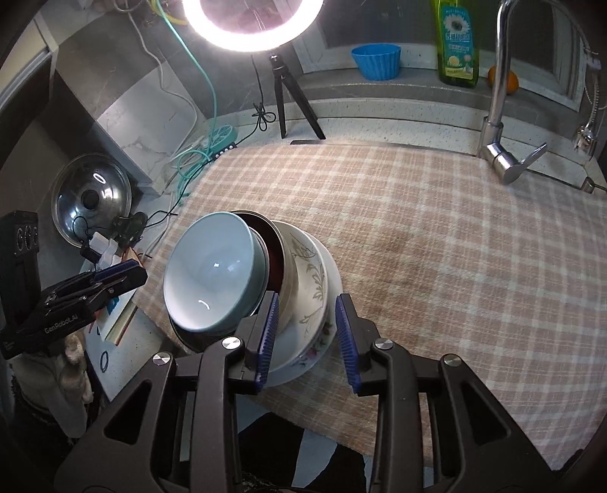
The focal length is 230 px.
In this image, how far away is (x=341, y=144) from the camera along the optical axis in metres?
0.404

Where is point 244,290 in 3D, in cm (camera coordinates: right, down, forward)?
(-4.3, 3.6, 16.0)

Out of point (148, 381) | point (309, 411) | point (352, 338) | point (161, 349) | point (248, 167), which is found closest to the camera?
point (148, 381)

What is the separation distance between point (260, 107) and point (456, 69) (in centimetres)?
43.4

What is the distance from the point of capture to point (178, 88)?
1.812ft

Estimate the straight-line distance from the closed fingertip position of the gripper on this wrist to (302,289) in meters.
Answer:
0.122

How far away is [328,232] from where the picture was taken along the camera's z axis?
1.020 ft

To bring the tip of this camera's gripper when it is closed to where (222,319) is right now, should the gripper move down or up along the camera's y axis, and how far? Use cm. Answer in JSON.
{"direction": "down", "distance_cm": 2.2}

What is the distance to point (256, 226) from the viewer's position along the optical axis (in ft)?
0.702

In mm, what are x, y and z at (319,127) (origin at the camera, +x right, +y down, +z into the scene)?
(30, -237, 456)

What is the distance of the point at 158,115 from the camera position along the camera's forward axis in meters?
0.527

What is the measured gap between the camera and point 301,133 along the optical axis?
1.687 feet

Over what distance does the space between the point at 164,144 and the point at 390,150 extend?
632 millimetres

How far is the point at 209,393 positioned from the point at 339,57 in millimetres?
668

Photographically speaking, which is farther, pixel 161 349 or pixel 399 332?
pixel 161 349

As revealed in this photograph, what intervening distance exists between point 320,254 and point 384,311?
96 mm

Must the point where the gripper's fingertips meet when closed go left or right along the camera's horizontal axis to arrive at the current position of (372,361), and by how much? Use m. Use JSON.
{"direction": "right", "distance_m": 0.023}

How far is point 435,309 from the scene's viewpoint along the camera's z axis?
219mm

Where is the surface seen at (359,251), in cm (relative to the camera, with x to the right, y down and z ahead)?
(6.7, 1.5, 28.2)

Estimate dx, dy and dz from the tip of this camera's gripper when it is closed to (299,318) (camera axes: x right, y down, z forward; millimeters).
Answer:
(-6, 45, 103)

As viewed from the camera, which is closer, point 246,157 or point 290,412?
point 290,412

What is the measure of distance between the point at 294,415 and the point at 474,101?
600mm

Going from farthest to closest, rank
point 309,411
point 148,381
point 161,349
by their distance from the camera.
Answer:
point 161,349 > point 309,411 > point 148,381

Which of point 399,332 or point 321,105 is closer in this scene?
point 399,332

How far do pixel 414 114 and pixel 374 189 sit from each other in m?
0.254

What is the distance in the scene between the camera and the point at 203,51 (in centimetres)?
43.0

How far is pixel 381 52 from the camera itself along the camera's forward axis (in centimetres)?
39.0
